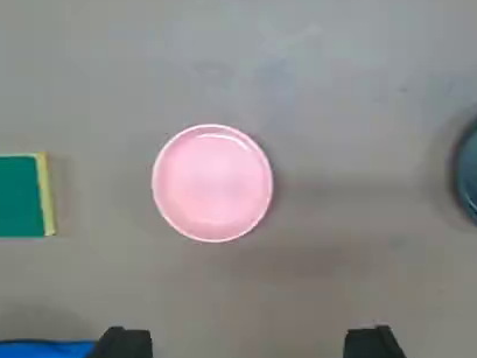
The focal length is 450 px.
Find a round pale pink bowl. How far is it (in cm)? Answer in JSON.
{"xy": [212, 183], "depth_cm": 54.5}
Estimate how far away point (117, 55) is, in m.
0.53
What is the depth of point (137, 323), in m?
0.60
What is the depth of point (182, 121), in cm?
54.7
